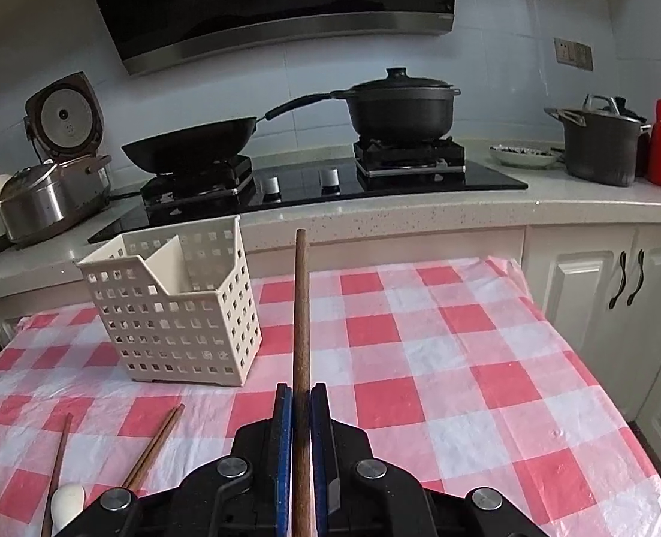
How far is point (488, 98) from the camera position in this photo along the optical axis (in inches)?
39.20

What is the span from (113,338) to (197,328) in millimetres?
108

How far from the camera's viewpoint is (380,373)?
1.112 feet

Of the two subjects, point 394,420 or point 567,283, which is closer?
point 394,420

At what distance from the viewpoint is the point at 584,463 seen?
8.11 inches

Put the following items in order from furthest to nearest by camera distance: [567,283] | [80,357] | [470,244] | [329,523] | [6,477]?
[567,283]
[470,244]
[80,357]
[6,477]
[329,523]

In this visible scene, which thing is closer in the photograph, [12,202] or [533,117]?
[12,202]

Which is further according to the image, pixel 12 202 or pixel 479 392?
pixel 12 202

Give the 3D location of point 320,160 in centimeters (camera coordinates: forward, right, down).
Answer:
(97.8, -2.3, -29.4)

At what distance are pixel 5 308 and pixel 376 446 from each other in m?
0.78

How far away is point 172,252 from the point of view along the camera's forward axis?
34.4 cm

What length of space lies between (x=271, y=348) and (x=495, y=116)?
1033 mm

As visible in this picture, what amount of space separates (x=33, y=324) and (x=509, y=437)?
727 mm

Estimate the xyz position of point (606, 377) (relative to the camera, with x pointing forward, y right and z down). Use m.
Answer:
(0.721, 0.715, 0.250)

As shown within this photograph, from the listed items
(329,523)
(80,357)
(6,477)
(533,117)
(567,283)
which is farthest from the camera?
(533,117)

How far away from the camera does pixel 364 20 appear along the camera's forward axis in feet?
2.66

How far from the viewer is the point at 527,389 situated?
290mm

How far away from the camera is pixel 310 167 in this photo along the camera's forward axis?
887mm

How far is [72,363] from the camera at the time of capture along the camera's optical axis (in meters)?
0.39

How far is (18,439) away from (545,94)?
1.49m

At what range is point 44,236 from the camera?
2.319 feet

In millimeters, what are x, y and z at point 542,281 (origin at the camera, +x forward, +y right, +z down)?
(596, 387, 15)

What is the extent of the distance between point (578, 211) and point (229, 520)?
2.132 feet
